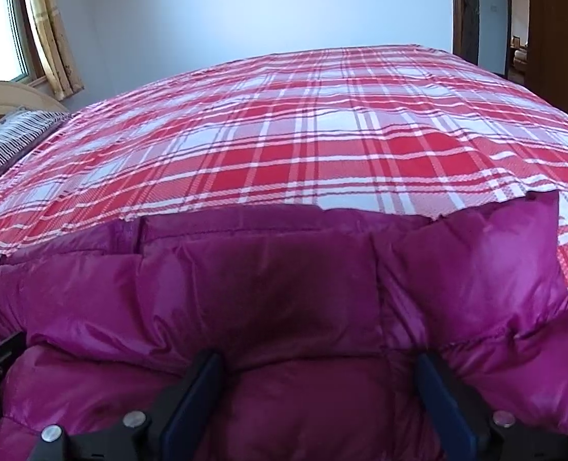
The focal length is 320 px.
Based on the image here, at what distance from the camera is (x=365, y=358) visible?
0.10m

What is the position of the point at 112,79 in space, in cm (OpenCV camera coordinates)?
(-129.9, -117.0, 191.2)

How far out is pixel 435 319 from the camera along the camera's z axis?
3.98 inches

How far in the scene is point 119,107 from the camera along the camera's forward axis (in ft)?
2.77

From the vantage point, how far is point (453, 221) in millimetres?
109

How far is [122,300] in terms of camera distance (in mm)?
121

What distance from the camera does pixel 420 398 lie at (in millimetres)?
87

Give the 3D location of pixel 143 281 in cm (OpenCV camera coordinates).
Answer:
(-5.9, 1.9, 12.2)

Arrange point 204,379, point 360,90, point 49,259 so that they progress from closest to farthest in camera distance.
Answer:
point 204,379
point 49,259
point 360,90

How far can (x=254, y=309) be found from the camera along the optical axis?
0.363 ft

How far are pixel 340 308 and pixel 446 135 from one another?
0.26m

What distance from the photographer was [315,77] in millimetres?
567

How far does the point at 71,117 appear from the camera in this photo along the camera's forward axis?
1.14m

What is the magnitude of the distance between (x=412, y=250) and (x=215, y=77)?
85.5 cm

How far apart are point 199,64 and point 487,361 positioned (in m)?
2.26

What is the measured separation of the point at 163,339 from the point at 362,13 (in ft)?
7.09

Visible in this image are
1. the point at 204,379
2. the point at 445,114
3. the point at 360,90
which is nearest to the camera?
the point at 204,379

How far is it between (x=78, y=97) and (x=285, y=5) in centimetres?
139.3

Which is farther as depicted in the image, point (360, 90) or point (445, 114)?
point (360, 90)

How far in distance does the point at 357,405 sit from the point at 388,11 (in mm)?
2207

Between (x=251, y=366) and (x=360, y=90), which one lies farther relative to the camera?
(x=360, y=90)

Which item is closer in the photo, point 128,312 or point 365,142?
point 128,312

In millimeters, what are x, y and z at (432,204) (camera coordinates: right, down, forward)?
(104, -21, 204)
